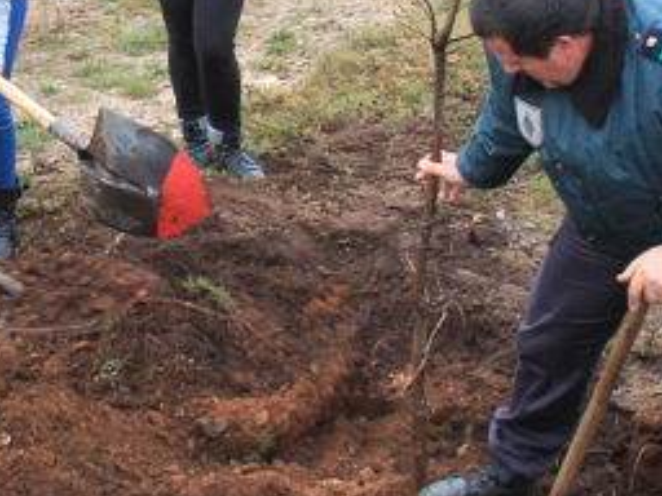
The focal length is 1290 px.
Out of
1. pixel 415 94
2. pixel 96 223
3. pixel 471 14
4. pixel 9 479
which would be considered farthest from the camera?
pixel 415 94

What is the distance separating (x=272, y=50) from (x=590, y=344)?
384cm

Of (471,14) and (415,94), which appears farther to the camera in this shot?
(415,94)

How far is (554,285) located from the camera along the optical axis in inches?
130

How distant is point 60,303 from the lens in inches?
168

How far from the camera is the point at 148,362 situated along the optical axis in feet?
13.6

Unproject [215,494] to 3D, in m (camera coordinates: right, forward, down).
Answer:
(-0.32, 3.65, 0.69)

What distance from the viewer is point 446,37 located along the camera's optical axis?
3210 mm

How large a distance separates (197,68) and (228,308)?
1.34 m

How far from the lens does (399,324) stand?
4.45m

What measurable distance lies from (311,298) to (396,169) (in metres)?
1.15

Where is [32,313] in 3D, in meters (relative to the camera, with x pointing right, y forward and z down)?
(-0.99, 4.27, 0.22)

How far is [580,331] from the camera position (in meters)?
3.31

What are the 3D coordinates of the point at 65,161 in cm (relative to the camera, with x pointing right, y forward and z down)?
(-116, 564, -38)

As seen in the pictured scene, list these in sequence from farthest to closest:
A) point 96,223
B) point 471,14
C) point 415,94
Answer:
point 415,94, point 96,223, point 471,14

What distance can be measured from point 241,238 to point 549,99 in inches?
77.4

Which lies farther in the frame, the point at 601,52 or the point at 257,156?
the point at 257,156

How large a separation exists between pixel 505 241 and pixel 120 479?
6.11ft

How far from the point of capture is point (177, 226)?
4.44 m

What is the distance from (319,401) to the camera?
4.11m

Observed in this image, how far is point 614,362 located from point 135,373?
191 cm

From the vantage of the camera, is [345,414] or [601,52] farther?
[345,414]

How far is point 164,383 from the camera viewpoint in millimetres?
4129
